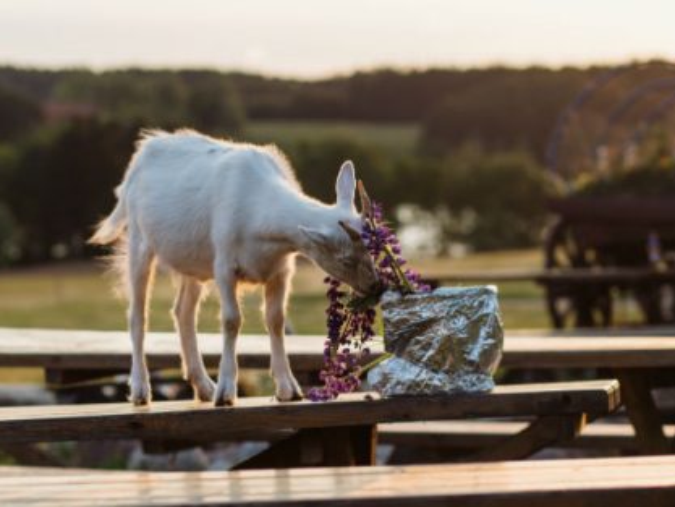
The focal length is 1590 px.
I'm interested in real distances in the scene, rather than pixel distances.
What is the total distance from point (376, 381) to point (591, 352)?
188 centimetres

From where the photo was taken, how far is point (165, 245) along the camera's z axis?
5.48 metres

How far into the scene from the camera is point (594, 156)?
17.4m

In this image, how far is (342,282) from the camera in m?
5.07

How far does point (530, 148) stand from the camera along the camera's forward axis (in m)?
77.8

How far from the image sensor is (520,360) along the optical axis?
695 cm

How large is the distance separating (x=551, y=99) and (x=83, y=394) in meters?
68.5

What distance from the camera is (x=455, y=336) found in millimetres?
5083

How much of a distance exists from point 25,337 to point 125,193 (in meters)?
2.50

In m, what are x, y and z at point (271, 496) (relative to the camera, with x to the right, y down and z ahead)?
(-0.18, 0.65, 4.26)

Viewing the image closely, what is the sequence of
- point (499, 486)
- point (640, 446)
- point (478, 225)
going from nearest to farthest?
point (499, 486), point (640, 446), point (478, 225)

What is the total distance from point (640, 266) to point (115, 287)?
10929 mm

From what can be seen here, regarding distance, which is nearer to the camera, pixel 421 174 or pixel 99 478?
pixel 99 478

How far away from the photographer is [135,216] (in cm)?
569

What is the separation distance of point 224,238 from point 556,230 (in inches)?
451

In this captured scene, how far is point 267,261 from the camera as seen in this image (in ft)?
17.1

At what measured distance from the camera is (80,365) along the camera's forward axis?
713 centimetres

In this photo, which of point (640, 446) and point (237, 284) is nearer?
point (237, 284)

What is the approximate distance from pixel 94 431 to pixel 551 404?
151 centimetres

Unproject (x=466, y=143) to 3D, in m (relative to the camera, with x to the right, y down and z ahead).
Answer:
(6.50, -5.53, 79.89)

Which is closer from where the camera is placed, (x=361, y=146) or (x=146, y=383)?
(x=146, y=383)

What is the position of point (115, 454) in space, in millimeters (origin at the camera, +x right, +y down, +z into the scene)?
(-1373, 1243, 9870)

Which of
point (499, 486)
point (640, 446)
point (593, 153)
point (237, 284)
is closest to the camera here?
point (499, 486)
